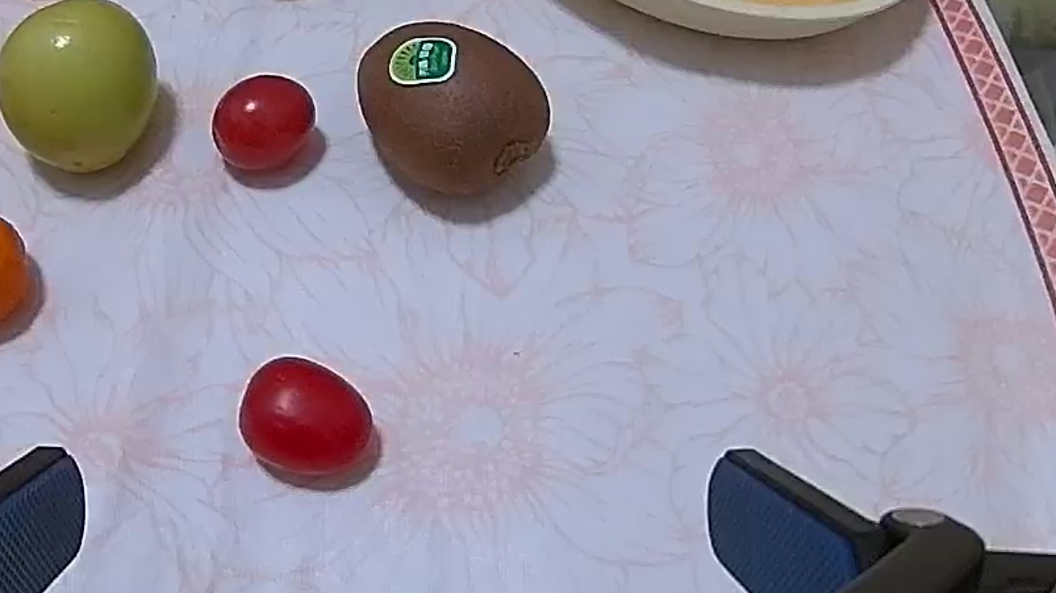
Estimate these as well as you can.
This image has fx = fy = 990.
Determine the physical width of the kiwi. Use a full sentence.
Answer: Width-wise, the kiwi comes in at 0.050 m.
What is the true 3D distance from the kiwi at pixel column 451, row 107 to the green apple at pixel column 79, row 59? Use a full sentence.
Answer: Taking depth into account, the kiwi at pixel column 451, row 107 and the green apple at pixel column 79, row 59 are 0.113 m apart.
